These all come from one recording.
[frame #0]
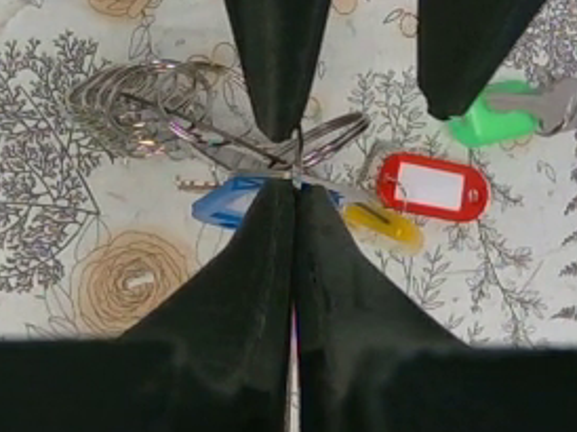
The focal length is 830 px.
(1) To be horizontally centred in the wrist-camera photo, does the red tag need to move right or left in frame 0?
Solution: left
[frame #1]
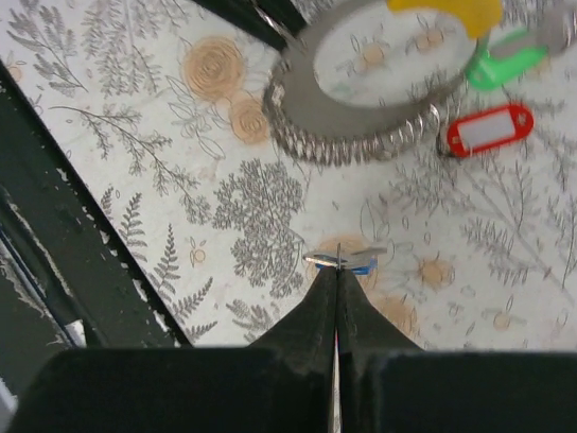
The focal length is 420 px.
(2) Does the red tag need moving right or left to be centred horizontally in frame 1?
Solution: left
